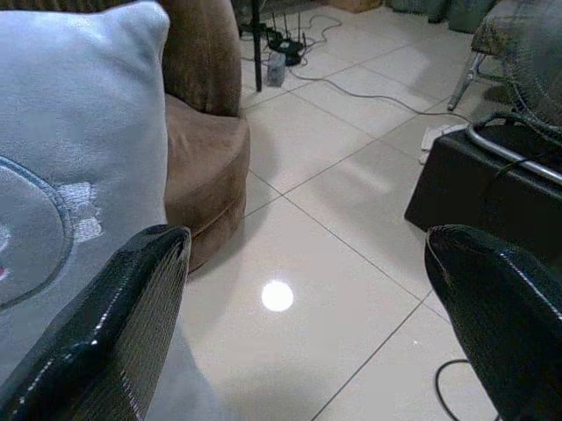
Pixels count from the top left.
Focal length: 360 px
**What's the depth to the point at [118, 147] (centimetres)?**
The point at [118, 147] sits about 18.0 centimetres away.

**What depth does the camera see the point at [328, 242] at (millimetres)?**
I'd estimate 1029 millimetres.

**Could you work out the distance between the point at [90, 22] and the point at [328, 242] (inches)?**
approx 35.3 inches

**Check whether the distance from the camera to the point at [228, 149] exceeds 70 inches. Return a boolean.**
False

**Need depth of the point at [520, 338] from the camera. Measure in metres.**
Roughly 0.067 metres.

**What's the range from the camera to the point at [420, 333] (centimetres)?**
The point at [420, 333] sits about 84.4 centimetres away.

